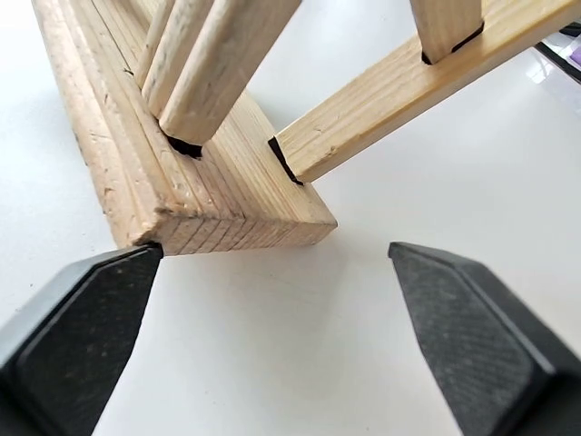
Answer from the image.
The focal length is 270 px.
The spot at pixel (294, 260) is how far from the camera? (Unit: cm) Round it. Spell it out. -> Eighteen centimetres.
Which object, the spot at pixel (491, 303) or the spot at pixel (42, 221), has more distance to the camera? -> The spot at pixel (42, 221).
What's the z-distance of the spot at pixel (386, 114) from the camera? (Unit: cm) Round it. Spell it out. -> Thirteen centimetres.
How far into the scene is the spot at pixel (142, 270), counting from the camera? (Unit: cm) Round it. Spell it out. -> Eight centimetres.
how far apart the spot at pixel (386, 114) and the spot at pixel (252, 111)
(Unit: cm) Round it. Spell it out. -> Nine centimetres.
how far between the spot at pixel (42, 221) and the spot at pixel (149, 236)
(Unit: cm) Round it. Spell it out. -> Twelve centimetres.
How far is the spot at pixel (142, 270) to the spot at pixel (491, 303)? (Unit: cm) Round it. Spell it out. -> Nine centimetres.
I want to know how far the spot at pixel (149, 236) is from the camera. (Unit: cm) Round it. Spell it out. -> Eight centimetres.
